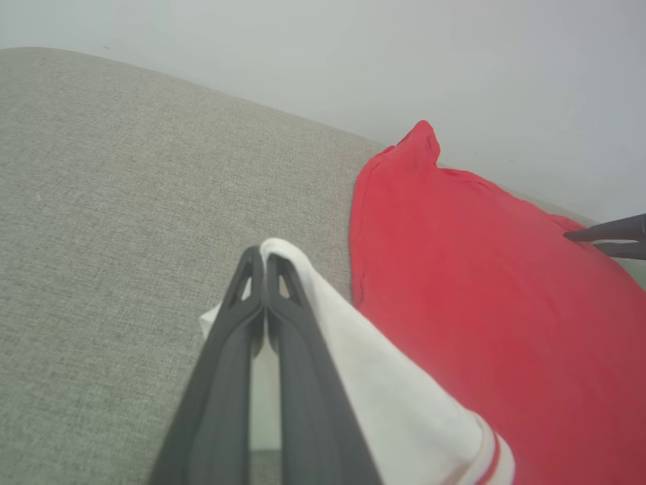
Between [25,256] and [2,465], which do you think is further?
[25,256]

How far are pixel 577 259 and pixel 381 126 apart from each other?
1.160 feet

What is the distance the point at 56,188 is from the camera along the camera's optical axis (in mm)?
186

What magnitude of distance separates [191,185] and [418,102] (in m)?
0.461

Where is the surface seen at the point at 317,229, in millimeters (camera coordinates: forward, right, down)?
(244, -5, -10)

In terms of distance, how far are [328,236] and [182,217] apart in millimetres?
103

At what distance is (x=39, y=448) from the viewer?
113 mm

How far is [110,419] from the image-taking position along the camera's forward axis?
5.04 inches

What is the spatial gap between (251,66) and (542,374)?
1.773 ft

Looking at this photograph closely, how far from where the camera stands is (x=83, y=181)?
19.7 cm

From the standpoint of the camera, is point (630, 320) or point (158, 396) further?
point (630, 320)

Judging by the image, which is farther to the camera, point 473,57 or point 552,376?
point 473,57

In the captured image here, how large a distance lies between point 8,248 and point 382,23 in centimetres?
52.8

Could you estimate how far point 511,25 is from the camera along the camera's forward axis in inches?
19.10

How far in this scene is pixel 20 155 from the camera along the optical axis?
0.193 metres

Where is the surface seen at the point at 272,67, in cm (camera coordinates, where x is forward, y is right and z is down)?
(51.8, -8.3, -28.7)

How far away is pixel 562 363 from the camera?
266 mm

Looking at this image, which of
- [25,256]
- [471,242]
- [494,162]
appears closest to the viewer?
[25,256]

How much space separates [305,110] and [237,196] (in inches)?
15.12

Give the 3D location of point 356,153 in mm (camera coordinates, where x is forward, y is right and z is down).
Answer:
(359, 35, -96)

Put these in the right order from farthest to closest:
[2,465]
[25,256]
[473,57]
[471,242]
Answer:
[473,57] → [471,242] → [25,256] → [2,465]

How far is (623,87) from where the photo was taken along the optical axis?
1.791 ft

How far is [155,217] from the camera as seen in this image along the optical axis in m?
0.198
